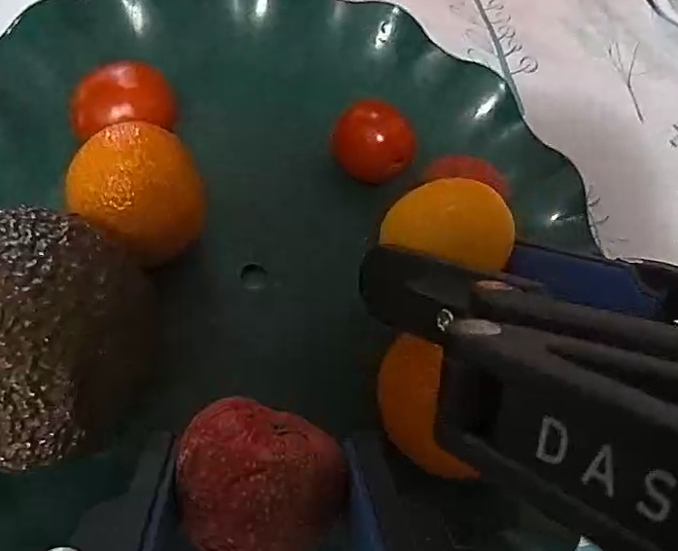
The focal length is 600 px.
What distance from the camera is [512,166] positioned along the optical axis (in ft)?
0.702

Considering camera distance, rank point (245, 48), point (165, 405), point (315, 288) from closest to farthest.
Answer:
point (165, 405), point (315, 288), point (245, 48)

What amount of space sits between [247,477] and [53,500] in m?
0.068

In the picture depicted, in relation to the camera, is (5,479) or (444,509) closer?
(5,479)

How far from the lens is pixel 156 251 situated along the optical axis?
0.490 ft

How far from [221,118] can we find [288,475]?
13.6 cm

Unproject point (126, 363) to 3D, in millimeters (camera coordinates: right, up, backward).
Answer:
(-43, -18, -117)

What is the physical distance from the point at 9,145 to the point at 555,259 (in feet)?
0.542

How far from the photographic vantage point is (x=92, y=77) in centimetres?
16.5

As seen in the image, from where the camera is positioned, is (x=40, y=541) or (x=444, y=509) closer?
(x=40, y=541)

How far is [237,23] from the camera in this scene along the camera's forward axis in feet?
0.677

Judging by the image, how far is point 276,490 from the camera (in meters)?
0.098

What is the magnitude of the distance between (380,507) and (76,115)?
14.1 cm

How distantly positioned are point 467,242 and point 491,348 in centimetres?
8.0

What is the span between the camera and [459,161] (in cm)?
18.7

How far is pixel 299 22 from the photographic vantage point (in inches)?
8.39

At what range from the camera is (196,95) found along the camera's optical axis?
0.198 meters

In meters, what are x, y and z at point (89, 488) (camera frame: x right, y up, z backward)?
(-0.063, -0.055, -0.137)

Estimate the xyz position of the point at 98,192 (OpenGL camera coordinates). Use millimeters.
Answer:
(-58, 21, -138)

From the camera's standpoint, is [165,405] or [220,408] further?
[165,405]

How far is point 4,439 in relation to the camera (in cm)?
10.1

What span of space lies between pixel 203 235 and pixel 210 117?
0.153 ft

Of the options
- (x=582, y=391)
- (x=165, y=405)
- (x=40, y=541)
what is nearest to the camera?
(x=582, y=391)
